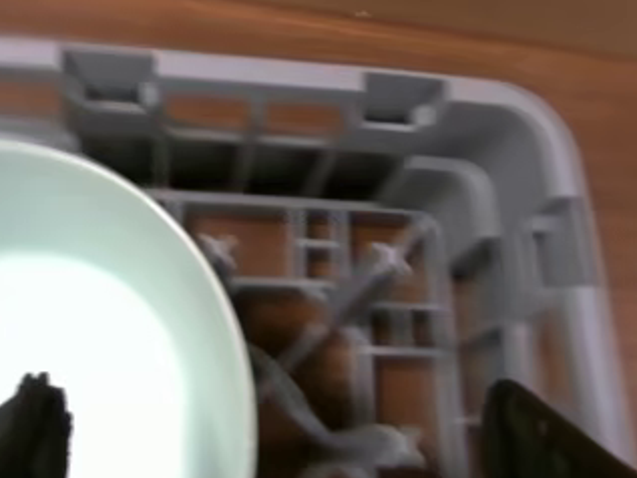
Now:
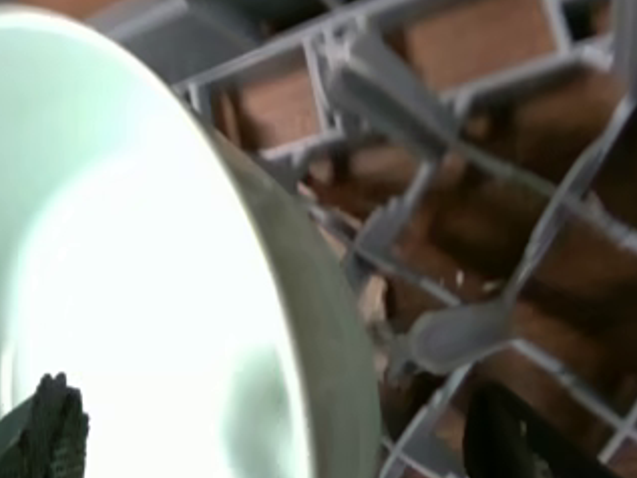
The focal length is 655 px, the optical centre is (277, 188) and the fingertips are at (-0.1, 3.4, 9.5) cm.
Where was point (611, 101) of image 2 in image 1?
[306, 319]
